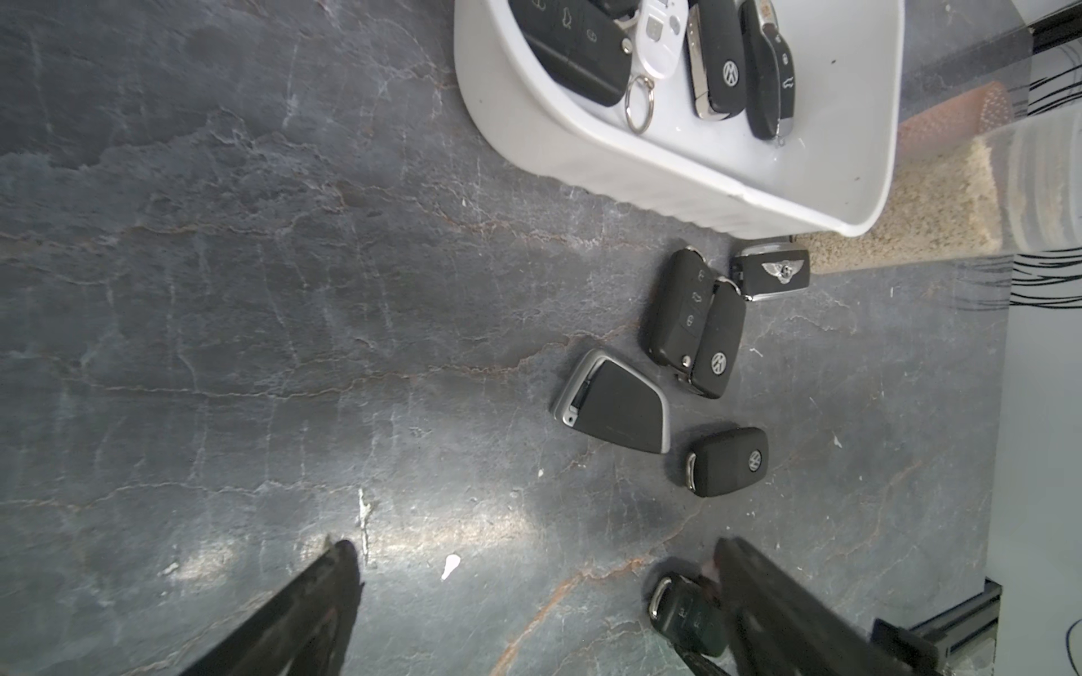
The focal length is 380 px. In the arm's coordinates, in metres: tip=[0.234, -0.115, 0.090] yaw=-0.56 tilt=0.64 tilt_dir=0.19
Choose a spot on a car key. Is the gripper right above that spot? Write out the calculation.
Car key: at (727, 458)
Spot straight below the gripper: (446, 454)
Offset right in the picture ~ 0.169 m
Offset up in the picture ~ -0.025 m
Picture right, in the arm's axes = (cos(yaw), sin(yaw)) = (cos(-0.56), sin(-0.56)) = (0.847, -0.531)
Picture up, in the arm's axes = (-sin(yaw), cos(yaw)) = (0.531, 0.847)
Move = offset right * picture right + offset up * picture up = 0.169 * (0.847, -0.531) + (-0.025) * (0.531, 0.847) = (0.130, -0.111) m
New position = tip + move = (0.234, -0.115) + (0.130, -0.111) = (0.364, -0.226) m
Length of the move = sqrt(0.130**2 + (-0.111)**2) = 0.171 m
Lined up (within 0.02 m)? 0.171 >= 0.02, so no
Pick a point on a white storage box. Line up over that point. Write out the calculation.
White storage box: at (839, 29)
Spot straight below the gripper: (446, 454)
Offset right in the picture ~ 0.228 m
Offset up in the picture ~ 0.218 m
Picture right, in the arm's axes = (cos(yaw), sin(yaw)) = (cos(-0.56), sin(-0.56)) = (0.847, -0.531)
Picture up, in the arm's axes = (-sin(yaw), cos(yaw)) = (0.531, 0.847)
Move = offset right * picture right + offset up * picture up = 0.228 * (0.847, -0.531) + 0.218 * (0.531, 0.847) = (0.309, 0.064) m
New position = tip + move = (0.234, -0.115) + (0.309, 0.064) = (0.543, -0.051) m
Length of the move = sqrt(0.309**2 + 0.064**2) = 0.316 m
Lined up before moving (within 0.02 m)? 0.316 >= 0.02, so no
